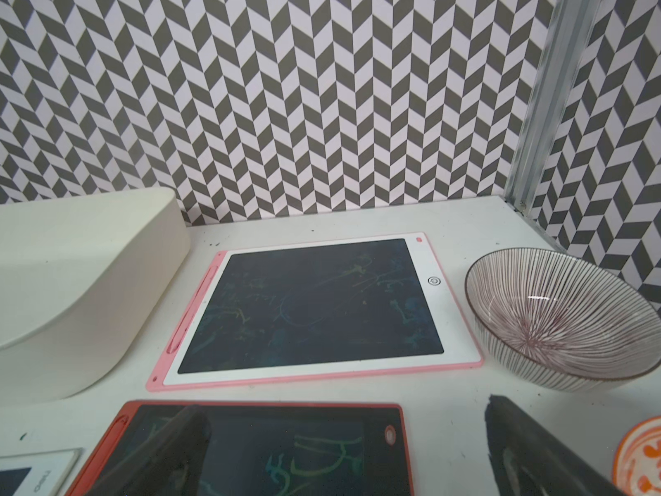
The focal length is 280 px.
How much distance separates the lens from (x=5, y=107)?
381mm

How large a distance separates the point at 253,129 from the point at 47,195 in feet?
1.193

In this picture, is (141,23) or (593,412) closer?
(593,412)

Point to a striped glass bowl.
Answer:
[564,318]

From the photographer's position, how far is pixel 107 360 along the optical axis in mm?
228

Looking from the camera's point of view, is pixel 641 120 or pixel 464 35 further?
pixel 464 35

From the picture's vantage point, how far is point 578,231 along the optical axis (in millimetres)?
385

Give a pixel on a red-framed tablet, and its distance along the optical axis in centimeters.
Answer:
(277,450), 18.6 centimeters

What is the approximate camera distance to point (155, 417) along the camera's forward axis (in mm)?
207

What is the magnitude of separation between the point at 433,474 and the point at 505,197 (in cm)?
44.0

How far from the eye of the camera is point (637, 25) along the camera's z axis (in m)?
0.303

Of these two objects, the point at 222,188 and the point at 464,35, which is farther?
the point at 222,188

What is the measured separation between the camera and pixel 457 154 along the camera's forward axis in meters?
0.450

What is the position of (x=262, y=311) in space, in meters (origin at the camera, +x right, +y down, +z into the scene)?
(-0.072, 0.063, 0.289)

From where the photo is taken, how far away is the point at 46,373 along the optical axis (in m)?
0.199

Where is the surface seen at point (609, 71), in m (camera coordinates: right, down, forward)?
(0.320, -0.190, 0.336)

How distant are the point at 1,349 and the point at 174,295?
5.82 inches

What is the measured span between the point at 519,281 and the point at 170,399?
1.013ft

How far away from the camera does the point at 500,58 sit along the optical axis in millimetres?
389
